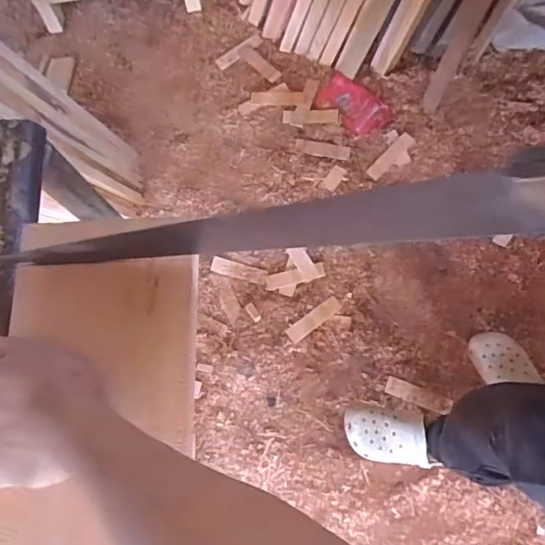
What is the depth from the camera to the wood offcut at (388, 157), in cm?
136.6
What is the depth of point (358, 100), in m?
1.391
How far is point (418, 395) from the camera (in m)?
1.219
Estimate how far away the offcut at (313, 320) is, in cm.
127.1
